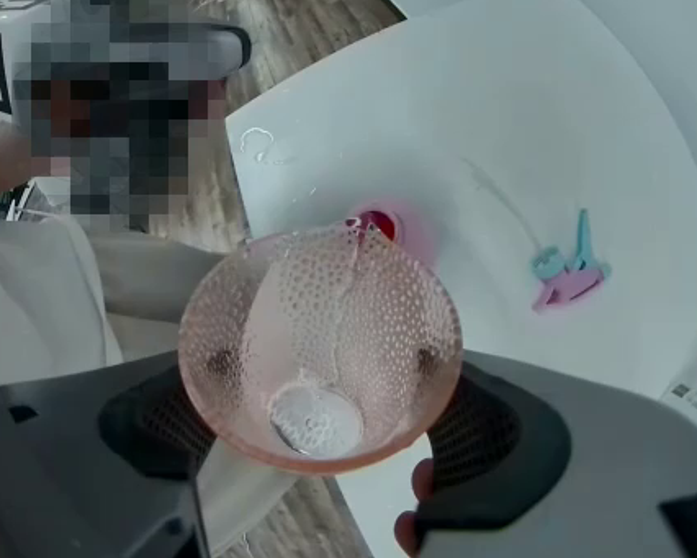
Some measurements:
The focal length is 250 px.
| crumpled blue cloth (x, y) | can't see any crumpled blue cloth |
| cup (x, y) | (321,334) |
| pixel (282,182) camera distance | 28 centimetres |
